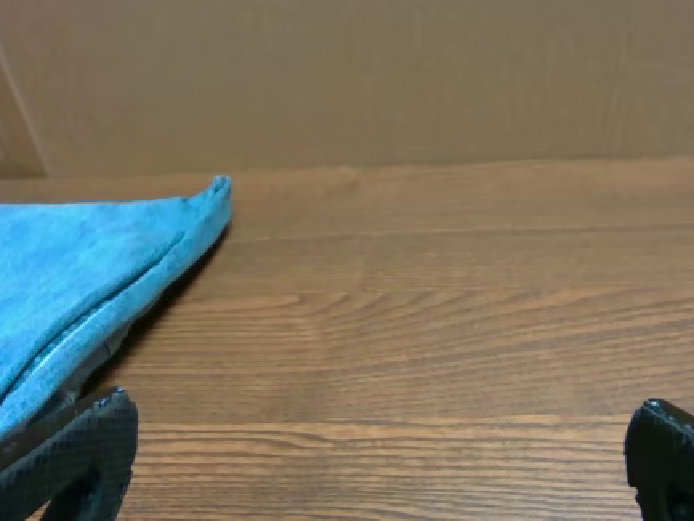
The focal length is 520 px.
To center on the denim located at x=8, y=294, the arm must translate left.
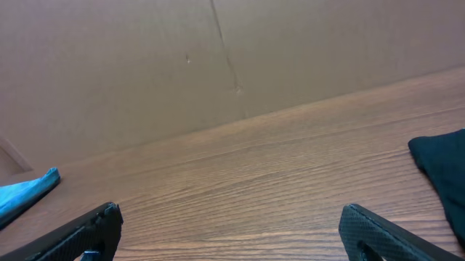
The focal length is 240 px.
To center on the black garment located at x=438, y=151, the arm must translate right.
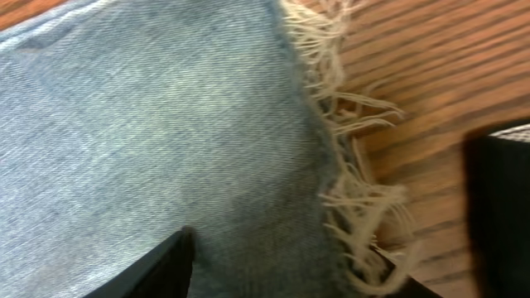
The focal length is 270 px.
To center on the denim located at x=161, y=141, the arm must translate left.
